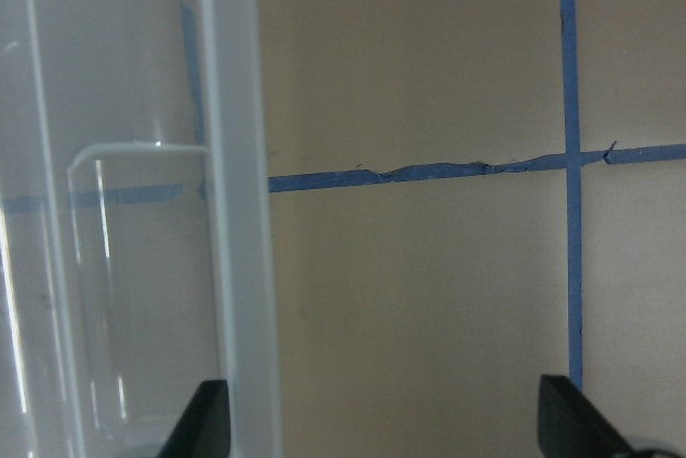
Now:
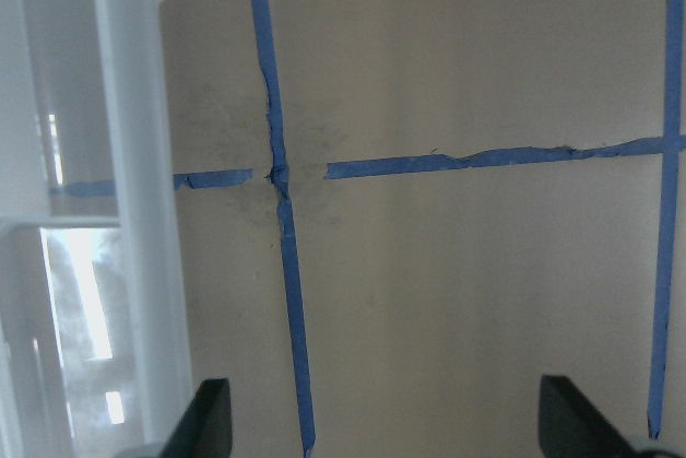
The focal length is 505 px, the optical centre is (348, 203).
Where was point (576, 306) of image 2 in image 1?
[496, 314]
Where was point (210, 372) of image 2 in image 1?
[137, 392]
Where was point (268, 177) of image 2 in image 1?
[197, 192]
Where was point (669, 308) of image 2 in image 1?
[581, 314]
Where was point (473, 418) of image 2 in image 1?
[404, 429]
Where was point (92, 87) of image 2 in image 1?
[21, 104]
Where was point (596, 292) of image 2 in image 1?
[515, 300]
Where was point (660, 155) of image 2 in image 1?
[564, 170]
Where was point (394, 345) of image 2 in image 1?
[325, 358]
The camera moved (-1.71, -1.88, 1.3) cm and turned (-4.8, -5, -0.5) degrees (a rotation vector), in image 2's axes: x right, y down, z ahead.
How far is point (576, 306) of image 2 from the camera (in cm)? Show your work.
In image 1: (496, 314)
Lens distortion: small
With the camera's turn undone = (496, 314) rotated by (4.8, 5, 0.5) degrees = (542, 274)
Parallax in x = 542 - 576 = -34 px
Pixels from centre = 542 - 348 = 194 px
Depth = (focal length × move right - pixels from centre × move ahead) / parallax = (505 × (-1.71) - 194 × 1.3) / (-34) = (-863.55 - 252.2) / (-34) = -1115.75 / (-34) = 32.8 cm
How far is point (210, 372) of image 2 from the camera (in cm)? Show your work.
In image 1: (137, 392)
Lens distortion: small
With the camera's turn undone = (137, 392) rotated by (4.8, 5, 0.5) degrees = (191, 339)
Parallax in y = 339 - 372 = -33 px
Pixels from centre = 339 - 203 = 136 px
Depth = (focal length × move down - pixels from centre × move ahead) / parallax = (505 × (-1.88) - 136 × 1.3) / (-33) = (-949.4 - 176.8) / (-33) = -1126.2 / (-33) = 34.1 cm
